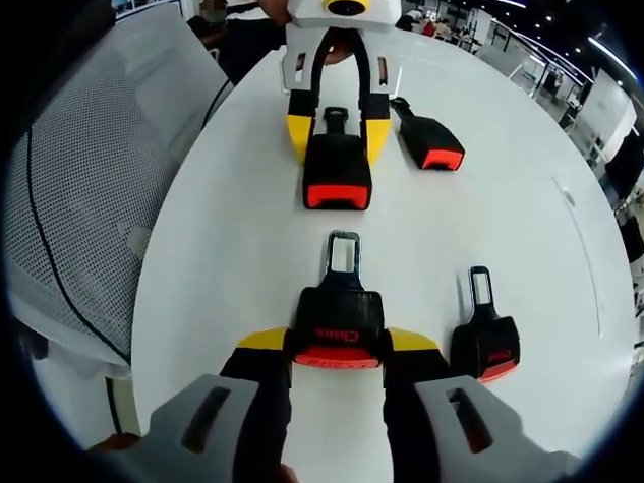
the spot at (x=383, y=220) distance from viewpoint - 0.161 metres.
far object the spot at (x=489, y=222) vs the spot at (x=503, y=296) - The spot at (x=489, y=222).
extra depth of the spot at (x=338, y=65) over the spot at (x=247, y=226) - 0.181 metres.
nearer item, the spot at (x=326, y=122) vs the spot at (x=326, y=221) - The spot at (x=326, y=221).
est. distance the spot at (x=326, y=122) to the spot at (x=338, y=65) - 0.268 metres.
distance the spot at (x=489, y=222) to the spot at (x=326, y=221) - 0.158 metres.
